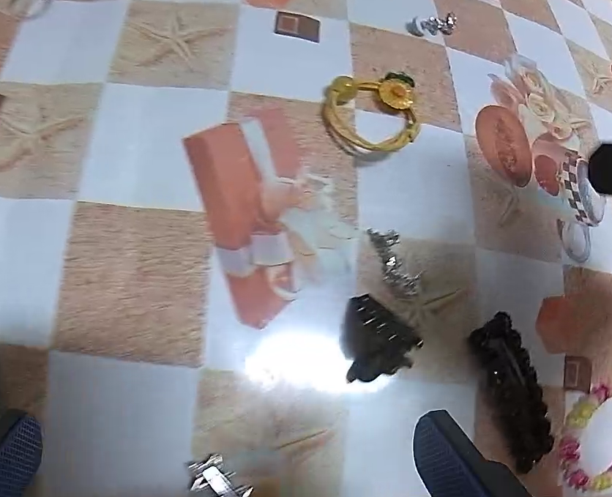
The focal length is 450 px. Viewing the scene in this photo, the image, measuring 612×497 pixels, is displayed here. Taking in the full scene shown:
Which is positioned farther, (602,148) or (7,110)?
(7,110)

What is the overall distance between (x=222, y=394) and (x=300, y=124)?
0.130m

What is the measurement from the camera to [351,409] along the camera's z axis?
0.182 metres

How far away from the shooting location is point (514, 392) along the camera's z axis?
0.193 metres

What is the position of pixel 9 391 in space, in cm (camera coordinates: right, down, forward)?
(-12.1, 5.9, 15.0)

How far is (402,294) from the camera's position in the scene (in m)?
0.202

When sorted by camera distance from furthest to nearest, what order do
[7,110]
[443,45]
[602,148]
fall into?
[443,45]
[7,110]
[602,148]

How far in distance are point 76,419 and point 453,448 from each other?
5.64 inches

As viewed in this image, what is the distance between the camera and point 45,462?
146 mm

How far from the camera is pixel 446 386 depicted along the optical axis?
194 millimetres

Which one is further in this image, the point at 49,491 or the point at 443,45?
the point at 443,45

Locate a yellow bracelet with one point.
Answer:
(372, 113)

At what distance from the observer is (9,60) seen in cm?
19.2

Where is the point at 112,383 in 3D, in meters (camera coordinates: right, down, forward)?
(-0.077, 0.054, 0.163)

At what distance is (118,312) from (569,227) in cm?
24.9

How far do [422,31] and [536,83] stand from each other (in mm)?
90

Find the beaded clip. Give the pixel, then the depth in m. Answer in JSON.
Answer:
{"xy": [512, 391], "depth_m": 0.193}

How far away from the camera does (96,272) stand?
0.174 meters

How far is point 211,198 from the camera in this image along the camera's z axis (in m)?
0.195
